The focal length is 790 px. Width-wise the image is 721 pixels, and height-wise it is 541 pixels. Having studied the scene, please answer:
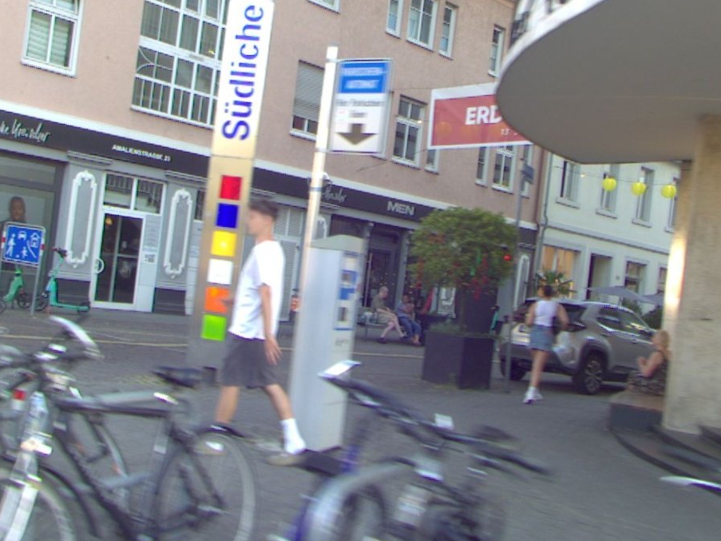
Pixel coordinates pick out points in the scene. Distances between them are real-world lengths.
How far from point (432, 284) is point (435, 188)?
40.1 ft

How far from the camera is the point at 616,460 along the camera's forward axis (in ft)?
25.3

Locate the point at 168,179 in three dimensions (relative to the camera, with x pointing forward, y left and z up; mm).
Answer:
(18292, 4539, 2062)

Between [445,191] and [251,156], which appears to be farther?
[445,191]

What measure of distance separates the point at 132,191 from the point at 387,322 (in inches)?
270

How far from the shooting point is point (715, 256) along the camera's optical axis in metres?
8.74

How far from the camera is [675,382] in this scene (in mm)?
8704

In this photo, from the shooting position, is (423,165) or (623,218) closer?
(423,165)

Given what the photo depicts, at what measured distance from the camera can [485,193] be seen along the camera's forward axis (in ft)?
85.4

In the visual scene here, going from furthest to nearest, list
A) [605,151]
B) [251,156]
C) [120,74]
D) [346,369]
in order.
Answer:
[120,74]
[605,151]
[251,156]
[346,369]

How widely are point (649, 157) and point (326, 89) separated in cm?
672

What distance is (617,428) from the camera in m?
9.09

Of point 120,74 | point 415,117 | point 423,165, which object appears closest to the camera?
point 120,74

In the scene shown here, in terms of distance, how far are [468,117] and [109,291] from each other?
9.75 meters

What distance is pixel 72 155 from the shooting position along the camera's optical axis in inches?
655

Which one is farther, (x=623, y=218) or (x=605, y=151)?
(x=623, y=218)

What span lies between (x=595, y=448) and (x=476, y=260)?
4.82 metres

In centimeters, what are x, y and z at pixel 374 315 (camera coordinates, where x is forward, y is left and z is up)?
(1941, -29, -105)

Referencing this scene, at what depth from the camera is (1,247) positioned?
1615 centimetres

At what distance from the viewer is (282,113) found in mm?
20345

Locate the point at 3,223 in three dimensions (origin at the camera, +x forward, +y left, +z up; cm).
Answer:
(1614, 752, 96)

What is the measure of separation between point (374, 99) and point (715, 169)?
4458mm

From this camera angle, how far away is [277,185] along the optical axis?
20342 mm
